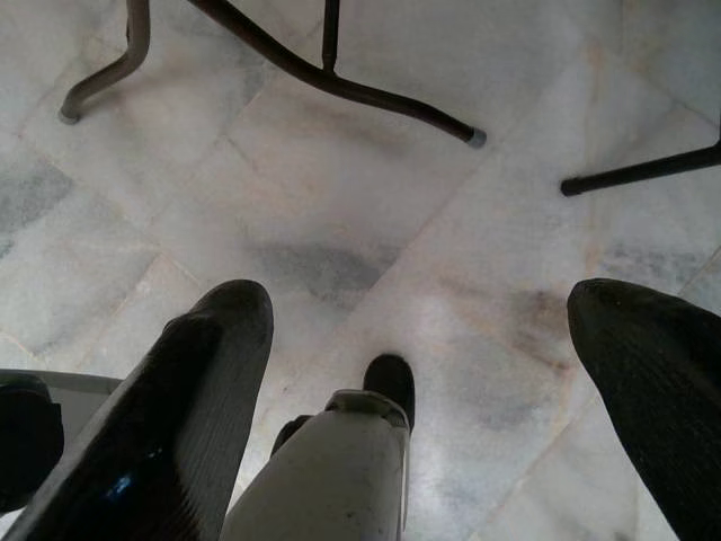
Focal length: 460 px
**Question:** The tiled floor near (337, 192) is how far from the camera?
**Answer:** 66.3 centimetres

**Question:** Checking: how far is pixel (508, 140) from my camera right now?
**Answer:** 64.8 centimetres

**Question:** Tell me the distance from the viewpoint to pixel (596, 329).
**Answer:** 8.8 centimetres

